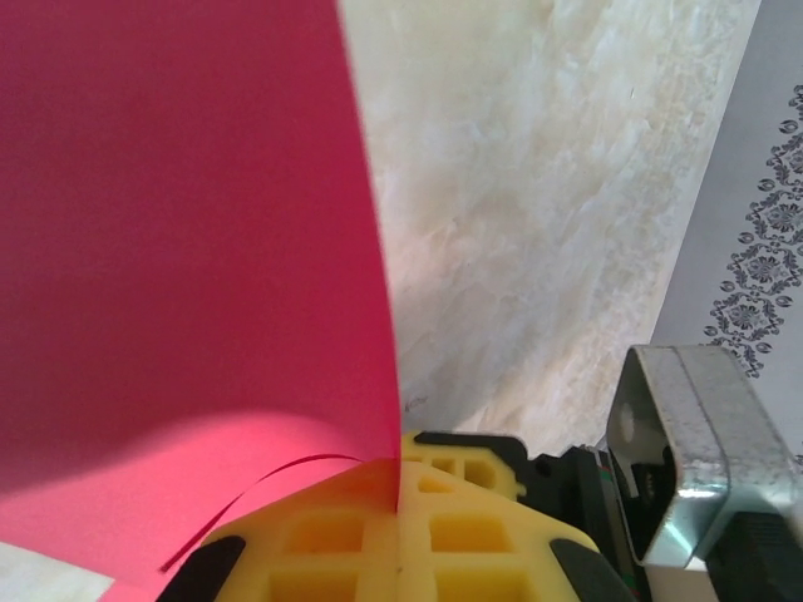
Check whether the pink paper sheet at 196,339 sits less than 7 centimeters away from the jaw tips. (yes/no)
Yes

